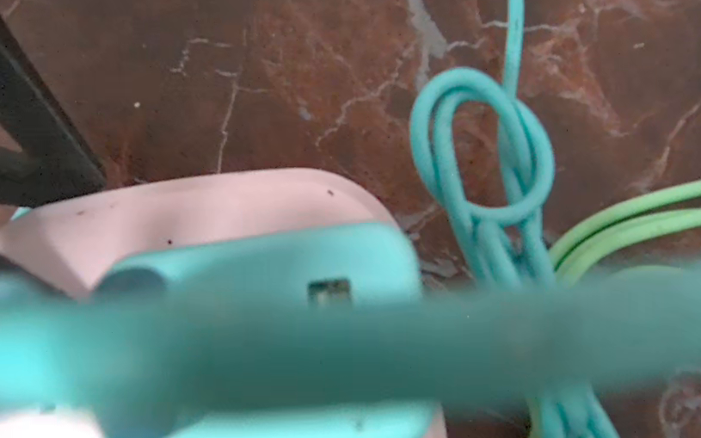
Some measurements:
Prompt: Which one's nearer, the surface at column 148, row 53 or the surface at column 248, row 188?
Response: the surface at column 248, row 188

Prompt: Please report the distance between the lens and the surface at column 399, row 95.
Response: Its depth is about 154 mm.

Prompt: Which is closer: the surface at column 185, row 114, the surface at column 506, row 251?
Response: The surface at column 506, row 251, I think.

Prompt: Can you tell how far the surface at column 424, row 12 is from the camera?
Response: About 158 mm from the camera.

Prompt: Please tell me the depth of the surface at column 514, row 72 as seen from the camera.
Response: Depth: 153 mm.

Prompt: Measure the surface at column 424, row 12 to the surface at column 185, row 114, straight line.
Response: Approximately 69 mm.

